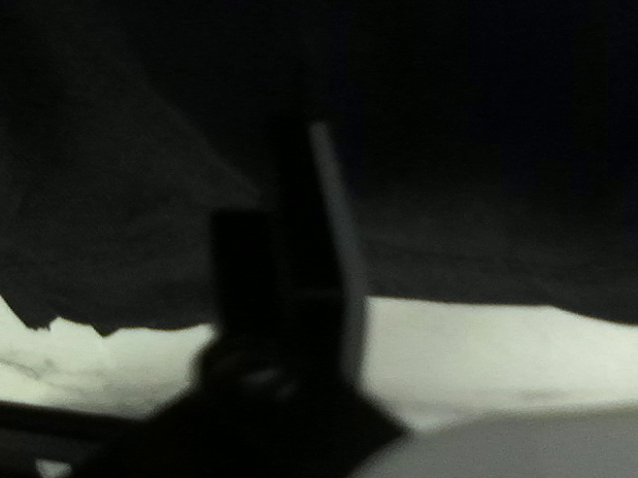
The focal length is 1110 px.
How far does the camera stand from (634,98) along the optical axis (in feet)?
0.530

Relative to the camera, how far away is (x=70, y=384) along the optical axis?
27.5cm

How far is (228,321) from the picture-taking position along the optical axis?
0.117 m

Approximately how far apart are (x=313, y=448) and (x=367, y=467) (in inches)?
0.62

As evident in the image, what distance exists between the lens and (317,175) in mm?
128

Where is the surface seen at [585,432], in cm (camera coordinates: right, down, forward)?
(1.8, 1.3, 8.0)

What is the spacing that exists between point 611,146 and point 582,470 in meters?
0.095

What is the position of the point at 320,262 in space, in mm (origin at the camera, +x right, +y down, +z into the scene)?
(0, 2, 114)

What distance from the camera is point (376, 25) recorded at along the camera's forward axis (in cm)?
15.8

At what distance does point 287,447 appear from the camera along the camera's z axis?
9.6 centimetres

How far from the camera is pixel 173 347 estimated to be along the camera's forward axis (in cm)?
25.6

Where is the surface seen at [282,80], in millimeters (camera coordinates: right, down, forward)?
(-5, -23, 164)

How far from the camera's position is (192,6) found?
157 mm

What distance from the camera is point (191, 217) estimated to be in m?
0.190
